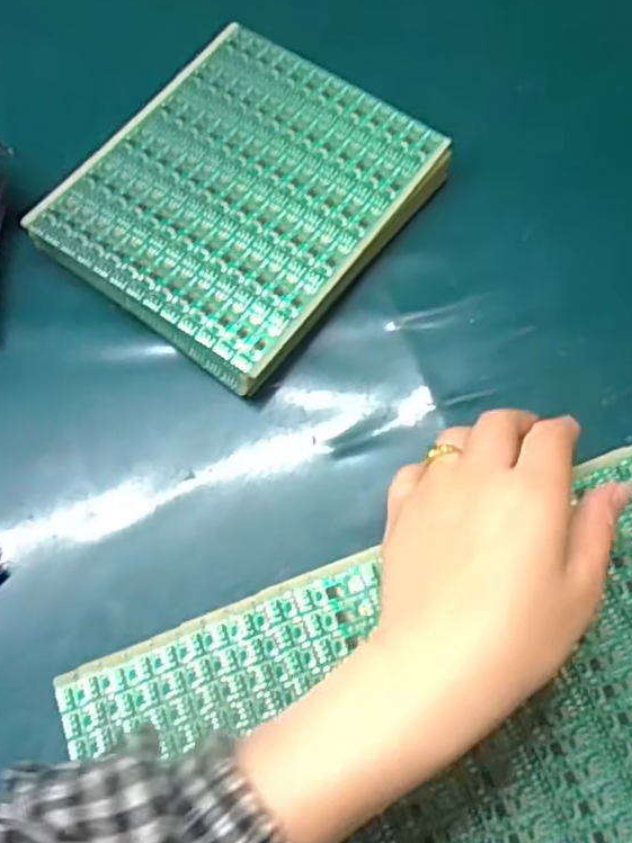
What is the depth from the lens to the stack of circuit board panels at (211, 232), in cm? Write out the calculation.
Edges: (352, 83), (140, 322)
True span parallel to the image plane ~ 18.9 cm
Span in pixels = sqrt((352 - 140)**2 + (322 - 83)**2) = 319 px
Focal length ~ 730 px
Distance from the camera = focal length * true span / span in pixels = 730 * 18.9 / 319 = 43.3 cm
